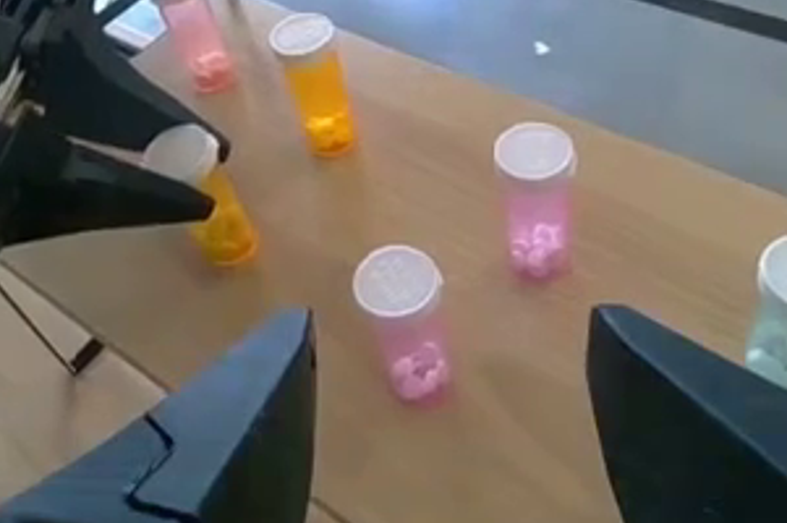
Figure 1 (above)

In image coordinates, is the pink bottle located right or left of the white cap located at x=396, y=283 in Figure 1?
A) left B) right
B) right
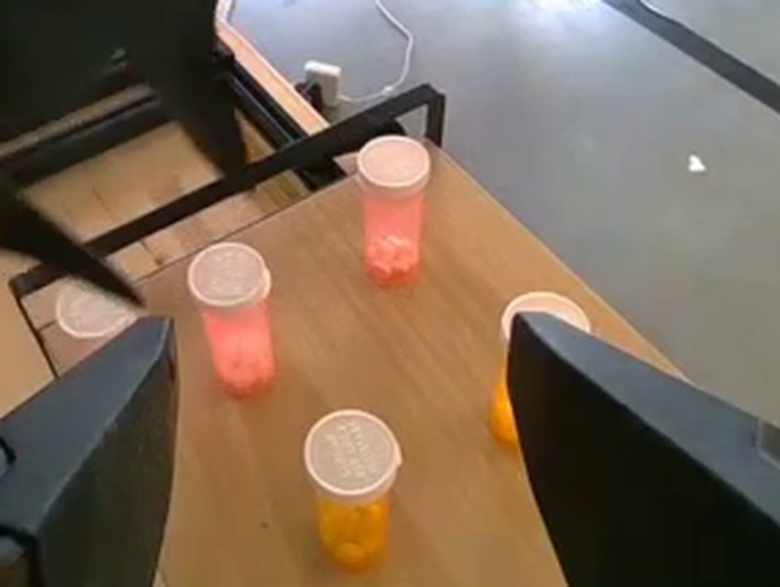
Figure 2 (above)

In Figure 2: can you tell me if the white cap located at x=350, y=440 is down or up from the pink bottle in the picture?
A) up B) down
B) down
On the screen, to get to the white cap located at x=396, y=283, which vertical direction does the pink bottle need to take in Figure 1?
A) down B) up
A) down
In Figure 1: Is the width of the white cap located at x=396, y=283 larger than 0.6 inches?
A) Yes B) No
A) Yes
